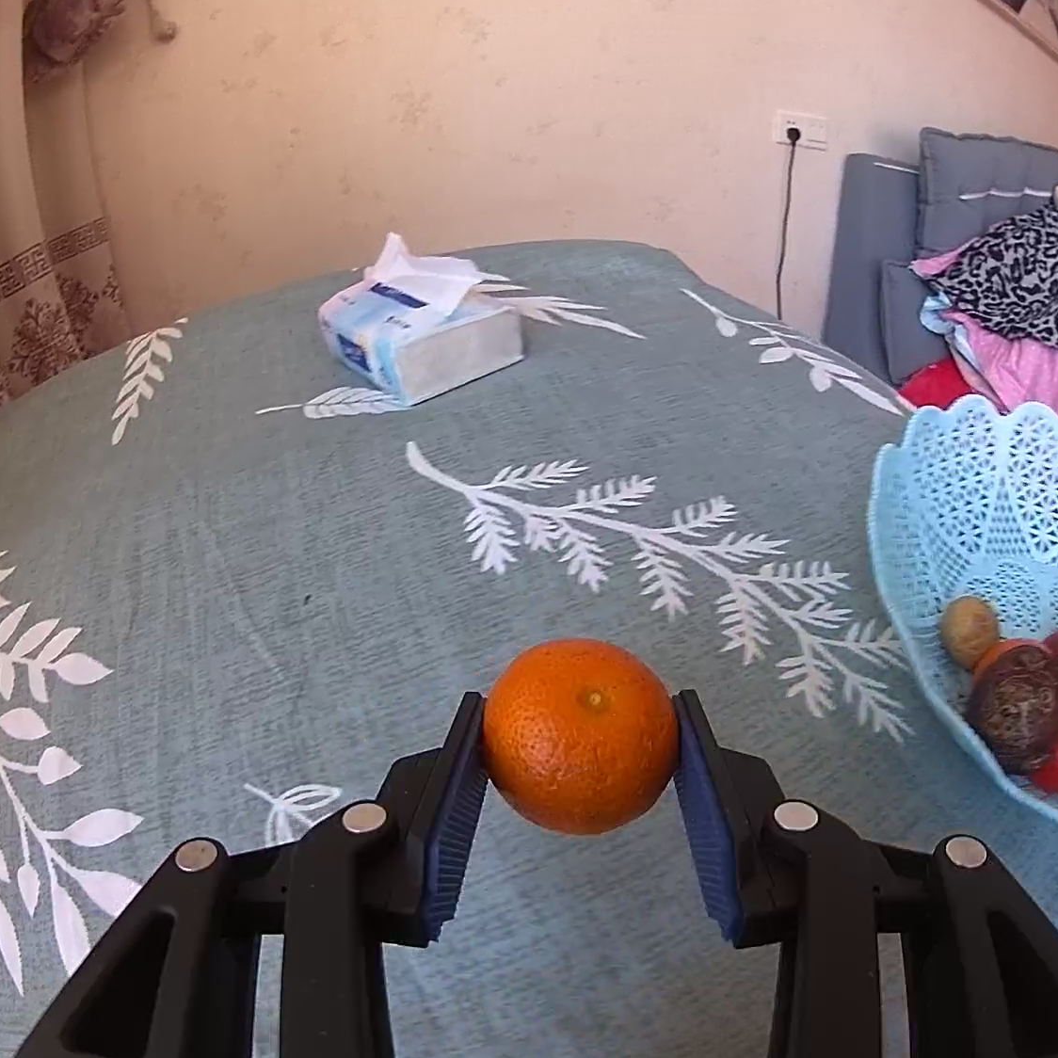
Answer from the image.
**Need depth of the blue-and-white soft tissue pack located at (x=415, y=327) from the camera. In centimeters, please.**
About 30.7 centimeters from the camera.

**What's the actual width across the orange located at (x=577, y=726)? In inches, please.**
Probably around 1.5 inches.

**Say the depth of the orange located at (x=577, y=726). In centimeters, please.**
10.0 centimeters from the camera.

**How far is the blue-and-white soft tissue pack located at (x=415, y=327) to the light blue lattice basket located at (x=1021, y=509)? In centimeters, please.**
It comes to 34.5 centimeters.

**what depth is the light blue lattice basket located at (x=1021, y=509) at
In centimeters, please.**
The light blue lattice basket located at (x=1021, y=509) sits about 23.0 centimeters away.

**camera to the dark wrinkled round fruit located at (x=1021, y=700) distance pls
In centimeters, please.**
13.6 centimeters or so.

